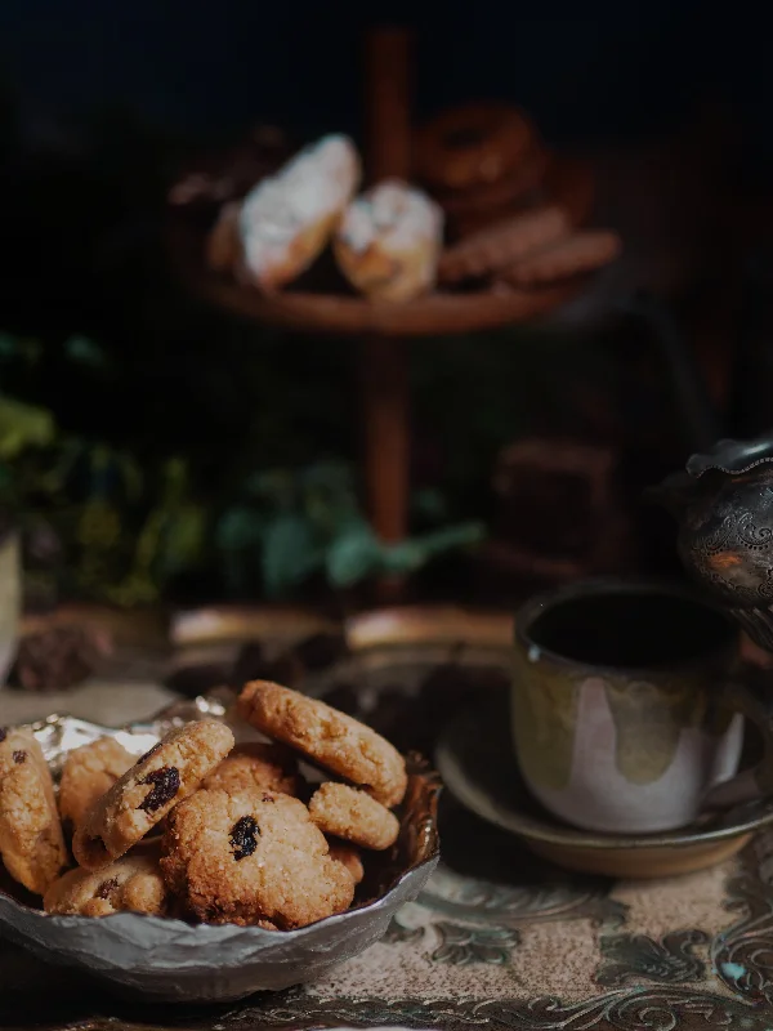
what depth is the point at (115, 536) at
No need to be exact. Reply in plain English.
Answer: Approximately 110 cm.
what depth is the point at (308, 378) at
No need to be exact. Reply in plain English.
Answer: Approximately 121 cm.
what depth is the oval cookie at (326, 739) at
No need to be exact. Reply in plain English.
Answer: Approximately 71 cm.
